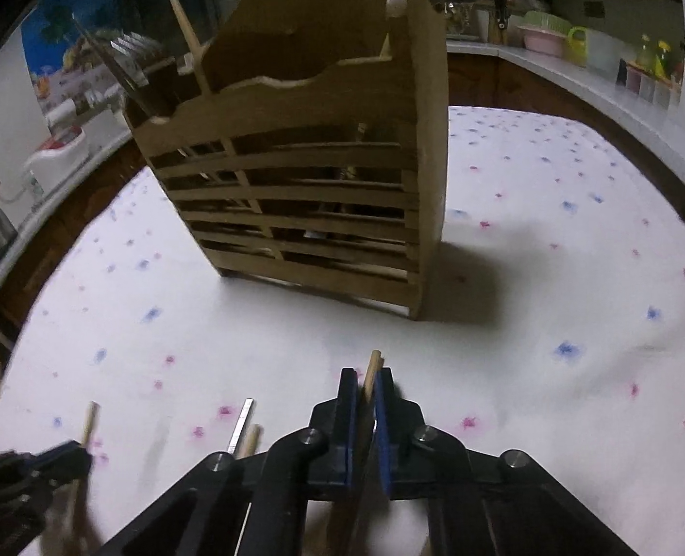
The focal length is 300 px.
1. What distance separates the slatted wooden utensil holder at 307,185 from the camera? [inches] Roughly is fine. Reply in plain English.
From the lens, the slatted wooden utensil holder at 307,185 is about 4 in away.
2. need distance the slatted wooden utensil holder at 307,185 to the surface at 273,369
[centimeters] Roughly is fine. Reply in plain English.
The distance separating the slatted wooden utensil holder at 307,185 and the surface at 273,369 is roughly 9 cm.
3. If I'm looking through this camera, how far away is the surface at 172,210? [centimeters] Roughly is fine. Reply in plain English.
The camera is separated from the surface at 172,210 by 29 cm.
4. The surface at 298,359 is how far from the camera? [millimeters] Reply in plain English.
From where the picture was taken, the surface at 298,359 is about 140 mm away.
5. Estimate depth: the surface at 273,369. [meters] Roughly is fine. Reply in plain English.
From the lens, the surface at 273,369 is about 0.14 m away.
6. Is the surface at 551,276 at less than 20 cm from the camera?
yes
